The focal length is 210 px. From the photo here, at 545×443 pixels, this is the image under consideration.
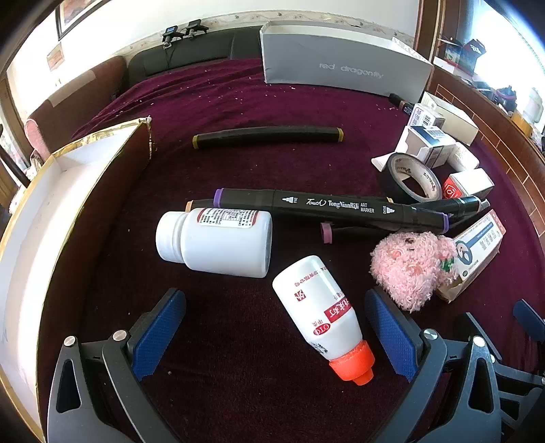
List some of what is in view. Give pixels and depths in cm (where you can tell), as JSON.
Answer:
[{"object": "orange cap", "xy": [353, 362], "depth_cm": 7.8}, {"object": "pink fuzzy toy", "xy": [410, 268], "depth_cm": 9.6}, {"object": "bigger white pill bottle", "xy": [214, 242], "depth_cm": 9.9}, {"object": "gold-edged open box", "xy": [64, 204]}]

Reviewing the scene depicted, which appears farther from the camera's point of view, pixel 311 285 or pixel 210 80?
pixel 210 80

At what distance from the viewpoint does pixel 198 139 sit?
0.182 meters

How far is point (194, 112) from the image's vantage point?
24.0cm

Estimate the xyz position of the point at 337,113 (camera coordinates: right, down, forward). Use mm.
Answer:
(82, -150, 228)

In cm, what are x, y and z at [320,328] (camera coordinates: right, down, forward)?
(2.0, 4.1, 8.1)

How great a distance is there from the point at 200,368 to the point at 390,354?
96mm

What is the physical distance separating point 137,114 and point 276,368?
0.396 meters

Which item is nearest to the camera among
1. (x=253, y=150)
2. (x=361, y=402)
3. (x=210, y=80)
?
(x=361, y=402)

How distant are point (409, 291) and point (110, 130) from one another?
12.26 inches

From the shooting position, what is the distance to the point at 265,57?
0.791 ft

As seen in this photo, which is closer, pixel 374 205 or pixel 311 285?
pixel 311 285

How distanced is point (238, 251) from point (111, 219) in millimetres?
125

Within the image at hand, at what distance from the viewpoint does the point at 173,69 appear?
0.924m

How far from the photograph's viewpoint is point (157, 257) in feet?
0.417

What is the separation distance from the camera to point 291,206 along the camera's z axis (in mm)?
115

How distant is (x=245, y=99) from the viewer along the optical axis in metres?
0.254

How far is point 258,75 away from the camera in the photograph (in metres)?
0.312
